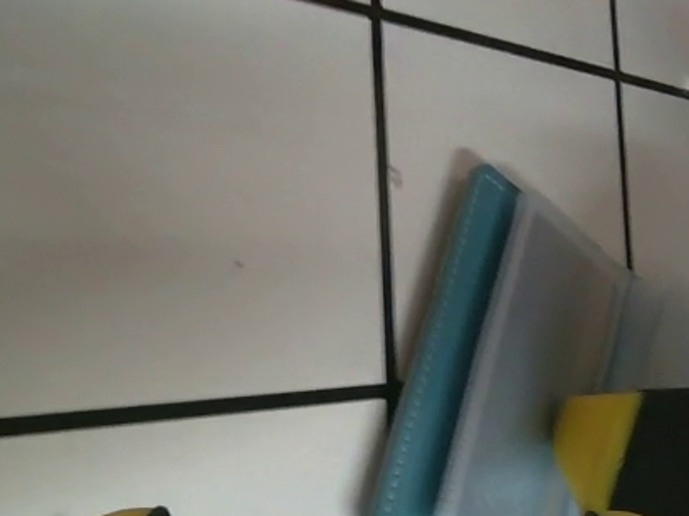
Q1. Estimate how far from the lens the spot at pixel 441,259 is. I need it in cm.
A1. 18.3 cm

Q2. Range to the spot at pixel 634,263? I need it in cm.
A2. 22.4 cm

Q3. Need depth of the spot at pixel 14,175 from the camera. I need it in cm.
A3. 13.2 cm

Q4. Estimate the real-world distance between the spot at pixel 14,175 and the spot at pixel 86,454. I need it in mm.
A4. 57 mm

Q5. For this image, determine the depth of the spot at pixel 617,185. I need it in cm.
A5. 22.4 cm

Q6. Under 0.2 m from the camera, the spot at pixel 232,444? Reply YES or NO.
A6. YES

